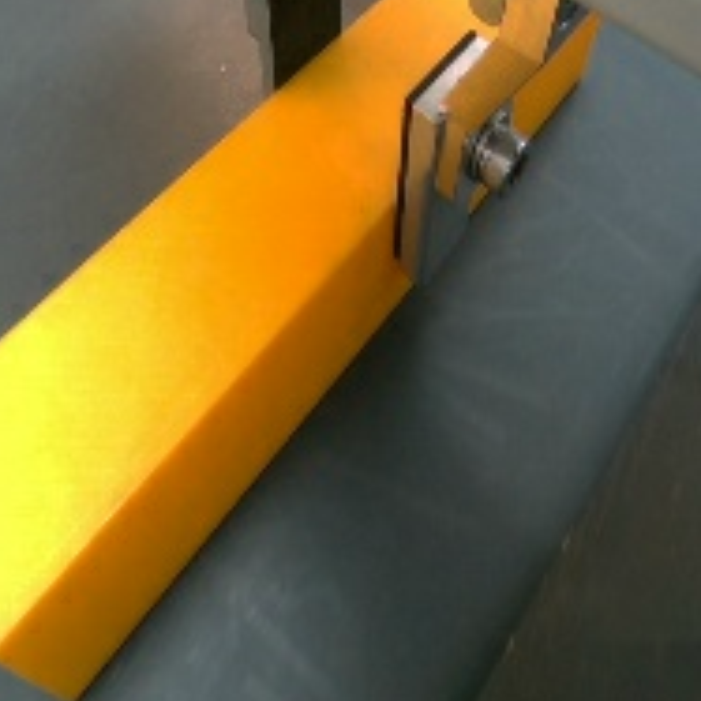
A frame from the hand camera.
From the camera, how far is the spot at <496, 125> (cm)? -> 10.4 cm
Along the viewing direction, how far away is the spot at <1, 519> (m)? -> 0.093 m
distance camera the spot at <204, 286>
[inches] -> 4.4 in
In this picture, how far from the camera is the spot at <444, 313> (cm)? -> 15.8 cm
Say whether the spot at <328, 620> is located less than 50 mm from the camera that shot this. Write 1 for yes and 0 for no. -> 0
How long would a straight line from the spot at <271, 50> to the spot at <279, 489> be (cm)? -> 7.7 cm
